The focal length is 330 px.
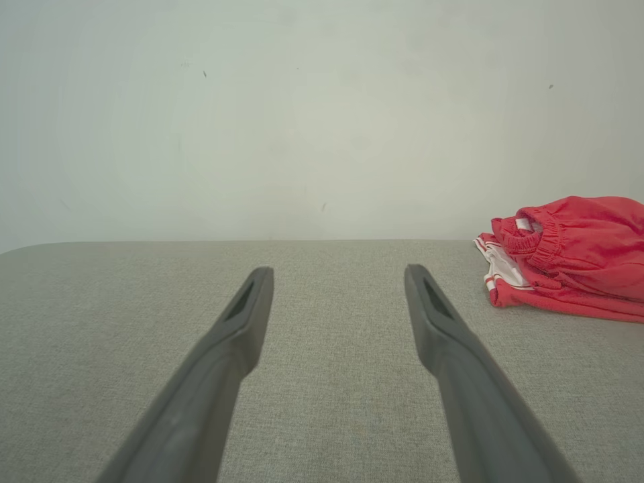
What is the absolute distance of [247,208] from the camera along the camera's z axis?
69.2 centimetres

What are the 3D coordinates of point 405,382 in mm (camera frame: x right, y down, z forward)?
(67, 112, 249)

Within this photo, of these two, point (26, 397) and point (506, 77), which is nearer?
point (26, 397)

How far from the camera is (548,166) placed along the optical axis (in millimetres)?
550

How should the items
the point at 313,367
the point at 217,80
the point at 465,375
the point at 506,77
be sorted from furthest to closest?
1. the point at 217,80
2. the point at 506,77
3. the point at 313,367
4. the point at 465,375

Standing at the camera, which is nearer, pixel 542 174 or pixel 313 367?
pixel 313 367

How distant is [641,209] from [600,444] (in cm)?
29.0

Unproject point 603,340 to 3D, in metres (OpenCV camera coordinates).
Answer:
(0.255, 0.089, 0.263)

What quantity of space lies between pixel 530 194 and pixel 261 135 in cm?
50.6

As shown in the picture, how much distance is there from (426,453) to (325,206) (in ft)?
1.669

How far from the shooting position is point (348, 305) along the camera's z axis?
0.338 meters

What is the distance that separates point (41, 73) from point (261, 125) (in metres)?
0.436

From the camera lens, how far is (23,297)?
1.395ft

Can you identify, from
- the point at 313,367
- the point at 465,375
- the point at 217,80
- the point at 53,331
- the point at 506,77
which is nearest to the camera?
the point at 465,375

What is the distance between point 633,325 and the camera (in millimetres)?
276

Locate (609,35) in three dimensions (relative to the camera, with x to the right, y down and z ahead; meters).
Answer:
(0.442, -0.319, 0.468)

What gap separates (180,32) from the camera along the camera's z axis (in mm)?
588

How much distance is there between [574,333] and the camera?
0.274 m

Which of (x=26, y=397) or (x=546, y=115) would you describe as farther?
(x=546, y=115)

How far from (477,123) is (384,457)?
0.540 m

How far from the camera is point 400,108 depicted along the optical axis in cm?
56.5

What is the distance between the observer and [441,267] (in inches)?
15.64

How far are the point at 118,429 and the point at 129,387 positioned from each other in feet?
0.123
